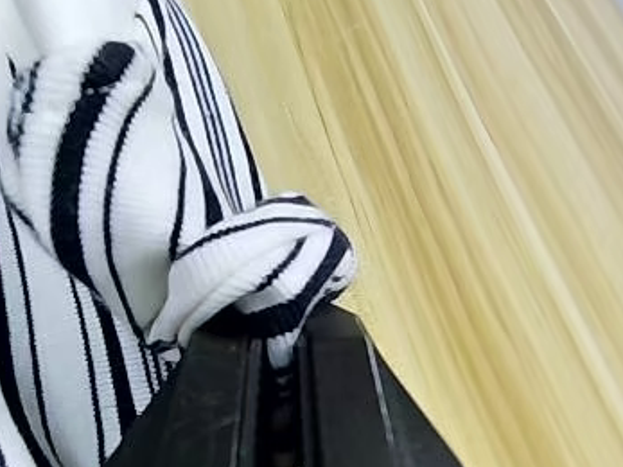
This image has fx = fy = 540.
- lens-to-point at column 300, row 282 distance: 0.08 m
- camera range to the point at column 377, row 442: 0.06 m
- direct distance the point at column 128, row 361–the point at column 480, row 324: 0.18 m
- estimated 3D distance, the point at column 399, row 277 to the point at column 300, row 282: 0.17 m
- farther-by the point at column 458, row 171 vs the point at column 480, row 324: 0.06 m
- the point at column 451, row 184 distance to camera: 0.31 m
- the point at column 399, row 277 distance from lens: 0.24 m
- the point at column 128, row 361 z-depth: 0.13 m
